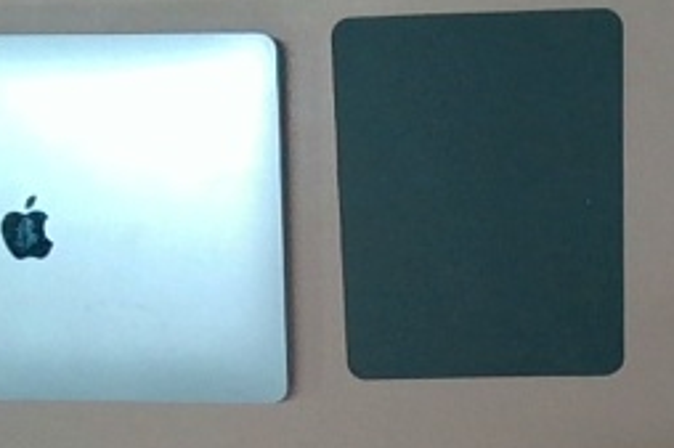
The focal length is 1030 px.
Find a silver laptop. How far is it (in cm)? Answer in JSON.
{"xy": [17, 216], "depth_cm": 59.9}
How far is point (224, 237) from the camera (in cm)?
59.5
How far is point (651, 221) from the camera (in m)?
0.592
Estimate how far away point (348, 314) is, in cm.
60.7
